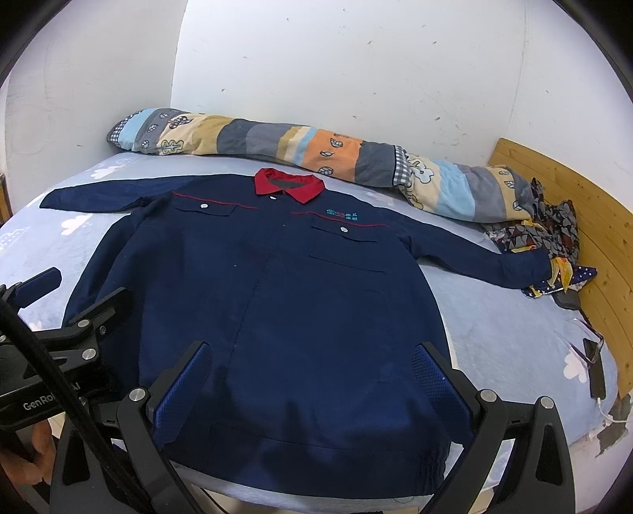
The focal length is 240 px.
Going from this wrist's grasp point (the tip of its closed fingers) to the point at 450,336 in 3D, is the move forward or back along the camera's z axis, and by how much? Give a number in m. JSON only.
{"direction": "forward", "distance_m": 0.160}

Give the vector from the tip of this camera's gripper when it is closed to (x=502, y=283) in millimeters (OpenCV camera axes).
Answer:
(441, -8, 307)

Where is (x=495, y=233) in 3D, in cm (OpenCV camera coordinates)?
(65.0, -13.5, 67.2)

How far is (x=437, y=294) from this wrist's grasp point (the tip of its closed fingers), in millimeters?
304

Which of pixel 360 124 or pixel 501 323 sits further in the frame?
pixel 360 124

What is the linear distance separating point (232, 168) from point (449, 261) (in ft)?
2.112

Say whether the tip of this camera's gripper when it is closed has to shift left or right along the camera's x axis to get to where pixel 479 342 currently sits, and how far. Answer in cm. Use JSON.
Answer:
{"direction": "right", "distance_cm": 24.7}

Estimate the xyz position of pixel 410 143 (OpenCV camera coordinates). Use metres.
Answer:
(0.543, -0.707, 1.128)

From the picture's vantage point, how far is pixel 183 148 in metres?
0.705

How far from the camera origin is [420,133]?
108.7 centimetres

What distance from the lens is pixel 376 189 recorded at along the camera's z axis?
2.459 feet

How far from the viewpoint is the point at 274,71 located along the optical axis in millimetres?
926

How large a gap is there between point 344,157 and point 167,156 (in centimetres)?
64.9

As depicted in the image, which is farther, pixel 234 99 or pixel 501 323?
pixel 234 99

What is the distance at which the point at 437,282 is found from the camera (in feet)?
1.255

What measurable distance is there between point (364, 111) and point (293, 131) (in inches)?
23.87

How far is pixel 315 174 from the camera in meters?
0.735

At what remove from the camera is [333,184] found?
0.690 metres

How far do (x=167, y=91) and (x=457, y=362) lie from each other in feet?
5.663

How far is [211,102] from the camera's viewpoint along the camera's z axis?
40.46 inches

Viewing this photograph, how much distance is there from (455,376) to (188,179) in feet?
2.083

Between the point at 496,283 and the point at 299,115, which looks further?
the point at 299,115

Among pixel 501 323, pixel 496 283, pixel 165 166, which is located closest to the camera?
pixel 501 323

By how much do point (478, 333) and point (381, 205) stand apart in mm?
445

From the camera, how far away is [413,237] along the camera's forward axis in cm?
44.1

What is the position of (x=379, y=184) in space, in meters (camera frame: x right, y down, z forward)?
(0.213, -0.275, 0.719)

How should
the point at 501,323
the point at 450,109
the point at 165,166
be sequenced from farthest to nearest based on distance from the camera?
the point at 450,109, the point at 165,166, the point at 501,323
